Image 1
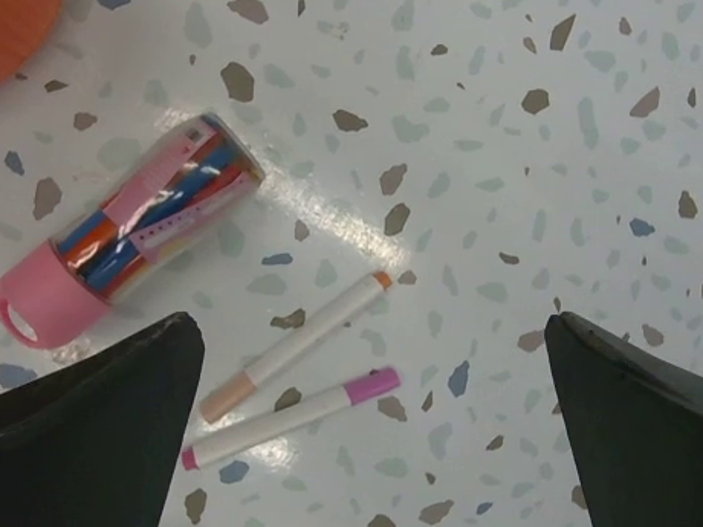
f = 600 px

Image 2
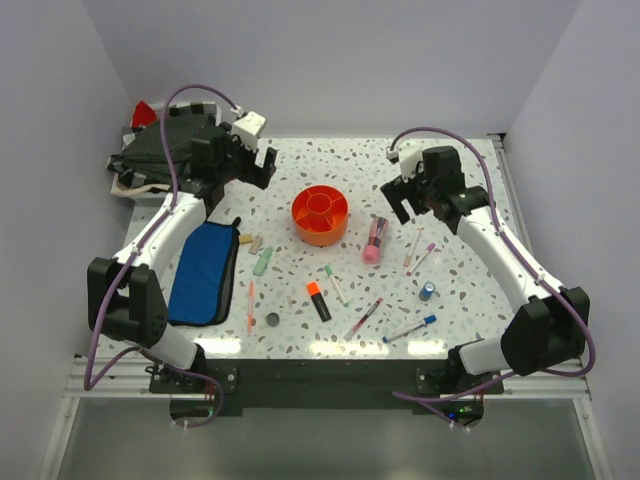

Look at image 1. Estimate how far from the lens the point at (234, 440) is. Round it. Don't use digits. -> thirty-three centimetres
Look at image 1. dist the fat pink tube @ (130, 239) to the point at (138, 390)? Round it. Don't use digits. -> seventeen centimetres
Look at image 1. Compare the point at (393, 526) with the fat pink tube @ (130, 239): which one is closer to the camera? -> the fat pink tube @ (130, 239)
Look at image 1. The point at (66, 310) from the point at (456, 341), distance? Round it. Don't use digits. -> twenty-one centimetres
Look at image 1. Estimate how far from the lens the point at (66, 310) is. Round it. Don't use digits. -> twenty-seven centimetres
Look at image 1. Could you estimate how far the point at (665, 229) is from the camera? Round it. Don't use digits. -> thirty-eight centimetres
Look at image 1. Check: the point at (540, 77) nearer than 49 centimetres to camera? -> yep
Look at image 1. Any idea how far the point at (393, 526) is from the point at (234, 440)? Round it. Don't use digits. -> eleven centimetres
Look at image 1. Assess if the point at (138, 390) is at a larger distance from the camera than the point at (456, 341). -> nope
